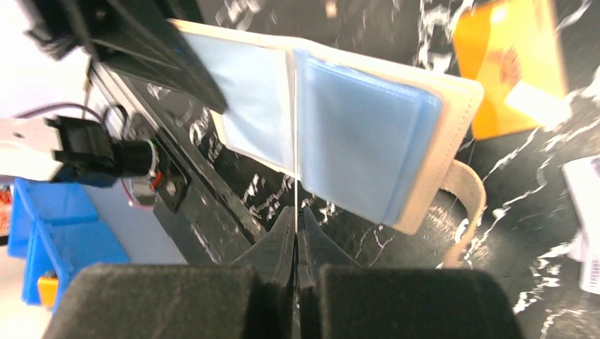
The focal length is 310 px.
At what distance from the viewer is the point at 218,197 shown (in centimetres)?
41.9

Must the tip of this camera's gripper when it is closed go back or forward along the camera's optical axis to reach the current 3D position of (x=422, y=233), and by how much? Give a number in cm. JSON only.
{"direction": "forward", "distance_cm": 10.6}

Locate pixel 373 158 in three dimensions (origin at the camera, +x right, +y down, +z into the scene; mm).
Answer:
(36, -7, 152)

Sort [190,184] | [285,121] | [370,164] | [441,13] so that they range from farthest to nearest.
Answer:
[190,184], [441,13], [285,121], [370,164]

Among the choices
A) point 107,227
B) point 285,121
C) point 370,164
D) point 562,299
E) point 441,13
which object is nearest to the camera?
point 370,164

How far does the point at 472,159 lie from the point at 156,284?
0.814ft

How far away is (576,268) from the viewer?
0.20 m

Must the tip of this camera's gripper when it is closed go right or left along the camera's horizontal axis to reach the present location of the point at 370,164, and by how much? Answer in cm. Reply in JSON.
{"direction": "right", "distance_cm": 3.7}

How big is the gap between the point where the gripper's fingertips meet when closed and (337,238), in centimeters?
16.8

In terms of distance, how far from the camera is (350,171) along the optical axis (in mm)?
168

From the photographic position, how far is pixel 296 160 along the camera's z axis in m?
0.20

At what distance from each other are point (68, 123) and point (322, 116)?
0.40m

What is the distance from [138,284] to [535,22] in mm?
266

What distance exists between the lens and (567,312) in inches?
7.94

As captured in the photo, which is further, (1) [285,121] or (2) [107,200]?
(2) [107,200]

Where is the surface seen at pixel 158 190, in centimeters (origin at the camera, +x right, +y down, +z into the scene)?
(-23.1, 2.9, 49.8)

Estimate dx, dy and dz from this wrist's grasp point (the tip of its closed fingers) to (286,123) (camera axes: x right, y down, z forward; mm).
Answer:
(-6, -48, 30)

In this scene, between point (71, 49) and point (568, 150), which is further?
point (568, 150)

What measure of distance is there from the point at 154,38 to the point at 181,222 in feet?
1.19

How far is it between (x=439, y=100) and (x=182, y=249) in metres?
0.45

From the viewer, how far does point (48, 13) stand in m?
0.15

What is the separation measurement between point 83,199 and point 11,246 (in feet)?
0.64

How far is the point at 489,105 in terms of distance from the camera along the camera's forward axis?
0.717 ft

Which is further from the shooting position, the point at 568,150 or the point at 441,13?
the point at 441,13

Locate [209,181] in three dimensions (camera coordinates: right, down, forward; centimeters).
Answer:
(-12.8, 1.3, 42.8)

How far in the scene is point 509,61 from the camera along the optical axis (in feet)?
0.69

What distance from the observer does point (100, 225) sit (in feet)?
2.04
